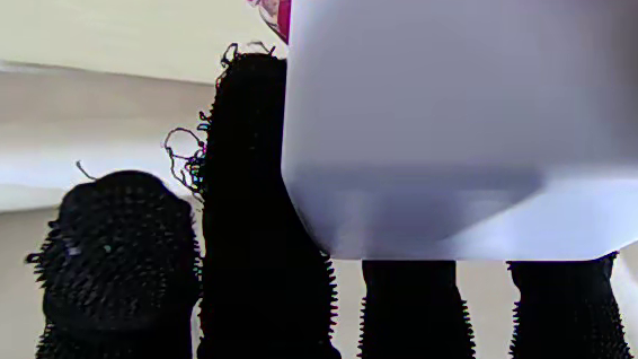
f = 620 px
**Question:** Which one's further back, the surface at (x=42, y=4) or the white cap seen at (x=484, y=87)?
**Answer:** The surface at (x=42, y=4)

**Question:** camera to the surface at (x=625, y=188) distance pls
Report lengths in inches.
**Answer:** 3.2 in

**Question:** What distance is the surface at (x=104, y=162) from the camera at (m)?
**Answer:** 0.538 m

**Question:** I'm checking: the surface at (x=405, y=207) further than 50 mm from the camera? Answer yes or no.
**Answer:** Yes

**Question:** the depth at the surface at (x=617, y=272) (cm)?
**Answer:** 60.3 cm

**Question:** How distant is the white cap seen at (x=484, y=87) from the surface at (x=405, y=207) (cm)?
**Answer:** 2.2 cm

